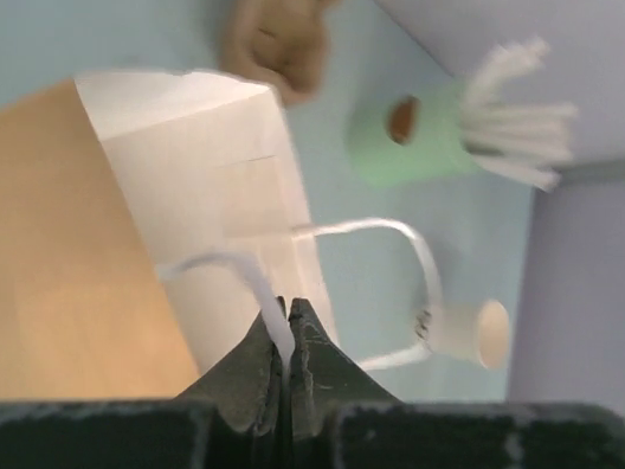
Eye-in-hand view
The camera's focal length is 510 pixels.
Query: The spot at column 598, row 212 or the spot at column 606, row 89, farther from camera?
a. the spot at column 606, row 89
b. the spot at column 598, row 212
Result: b.
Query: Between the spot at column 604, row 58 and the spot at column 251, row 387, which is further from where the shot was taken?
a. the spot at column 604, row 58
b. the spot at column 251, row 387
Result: a.
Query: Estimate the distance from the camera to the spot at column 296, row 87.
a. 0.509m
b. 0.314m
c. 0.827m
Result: a.
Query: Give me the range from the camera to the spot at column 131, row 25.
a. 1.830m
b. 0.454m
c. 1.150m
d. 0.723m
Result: b.
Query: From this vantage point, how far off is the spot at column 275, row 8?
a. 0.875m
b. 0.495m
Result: b.
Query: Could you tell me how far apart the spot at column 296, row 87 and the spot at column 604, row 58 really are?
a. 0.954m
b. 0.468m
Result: b.
